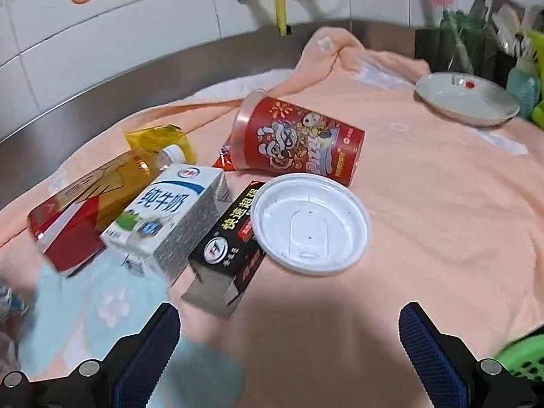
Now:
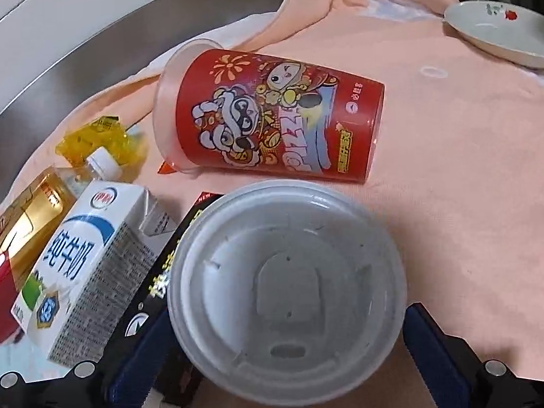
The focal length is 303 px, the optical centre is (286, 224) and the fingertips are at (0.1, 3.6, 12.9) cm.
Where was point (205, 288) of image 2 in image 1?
[263, 222]
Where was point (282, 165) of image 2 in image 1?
[304, 169]
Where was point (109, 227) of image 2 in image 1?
[199, 187]
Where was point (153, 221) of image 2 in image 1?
[221, 192]
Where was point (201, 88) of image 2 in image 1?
[264, 119]
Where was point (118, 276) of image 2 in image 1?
[200, 217]
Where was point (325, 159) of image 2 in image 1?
[329, 167]
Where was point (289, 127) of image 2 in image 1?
[313, 147]
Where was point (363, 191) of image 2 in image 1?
[348, 188]
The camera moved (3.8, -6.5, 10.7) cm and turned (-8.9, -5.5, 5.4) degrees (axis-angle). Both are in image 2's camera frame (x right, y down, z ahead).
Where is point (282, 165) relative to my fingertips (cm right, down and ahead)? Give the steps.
In image 1: (304, 169)
Lens distortion: small
Corrected for the turn = (304, 169) rotated by (8.9, 5.5, -5.4) degrees = (327, 115)
Shift in y = 115 - 165 = -50 px
Pixels from centre = 115 - 224 = -109 px
Depth = (focal length · move down - pixels from centre · move ahead) / shift = (303 · (-6.5) - (-109) · 10.7) / (-50) = (-1969.5 - (-1166.3)) / (-50) = -803.2 / (-50) = 16.1 cm
Right of the camera = (x - centre x) · depth / focal length = (282 - 286) · 16.1 / 303 = -0.2 cm
Down from the camera = (y - centre y) · depth / focal length = (165 - 224) · 16.1 / 303 = -3.1 cm
From the fingertips = (right, down, depth) - fingertips = (-0.2, -3.1, 16.1) - (0.1, 3.6, 12.9) = (-0.3, -6.7, 3.2) cm
If I closed now, would that point be between the fingertips? no
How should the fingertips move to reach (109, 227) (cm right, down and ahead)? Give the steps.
In image 1: (199, 187)
Lens distortion: too large to triangulate
Estimated depth ≈ 13.7 cm
Right of the camera ≈ -9.1 cm
Down from the camera ≈ 0.2 cm
From the fingertips = (right, down, depth) - fingertips = (-9.1, 0.2, 13.7) - (0.1, 3.6, 12.9) = (-9.2, -3.4, 0.8) cm
If I closed now, would that point be between the fingertips? no
